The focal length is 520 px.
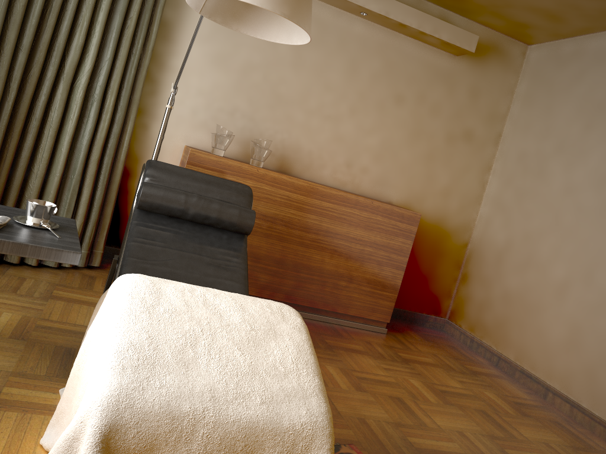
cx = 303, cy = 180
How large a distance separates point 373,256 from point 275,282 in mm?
713

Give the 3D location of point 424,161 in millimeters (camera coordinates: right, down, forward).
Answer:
(969, -146, 4163)

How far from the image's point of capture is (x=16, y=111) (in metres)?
2.68

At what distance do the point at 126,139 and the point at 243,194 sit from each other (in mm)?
1004

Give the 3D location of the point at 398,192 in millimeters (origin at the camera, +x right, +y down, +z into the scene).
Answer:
(754, 98, 4125)

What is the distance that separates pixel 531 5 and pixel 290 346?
10.1 feet

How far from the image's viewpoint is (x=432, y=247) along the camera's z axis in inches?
168

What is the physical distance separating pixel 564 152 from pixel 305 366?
2964 mm

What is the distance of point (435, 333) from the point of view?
418 centimetres

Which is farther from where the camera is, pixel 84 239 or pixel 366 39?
pixel 366 39

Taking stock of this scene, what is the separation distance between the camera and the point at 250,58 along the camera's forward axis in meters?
3.67

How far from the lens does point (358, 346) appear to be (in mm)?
3274

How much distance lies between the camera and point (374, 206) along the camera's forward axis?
11.8ft

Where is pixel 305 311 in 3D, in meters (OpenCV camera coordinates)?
(0.02, 0.89, 3.55)

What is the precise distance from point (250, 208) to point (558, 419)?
2.14m

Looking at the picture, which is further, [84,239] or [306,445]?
[84,239]

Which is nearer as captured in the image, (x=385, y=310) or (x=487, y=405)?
(x=487, y=405)

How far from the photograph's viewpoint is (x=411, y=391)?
2.76 m

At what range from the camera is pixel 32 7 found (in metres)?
2.57

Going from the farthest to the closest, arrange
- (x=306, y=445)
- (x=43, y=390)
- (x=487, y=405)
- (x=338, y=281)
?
(x=338, y=281) > (x=487, y=405) > (x=43, y=390) > (x=306, y=445)

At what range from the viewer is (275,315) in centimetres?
164

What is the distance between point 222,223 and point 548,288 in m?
2.31

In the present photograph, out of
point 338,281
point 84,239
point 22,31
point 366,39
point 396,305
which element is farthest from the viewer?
point 396,305
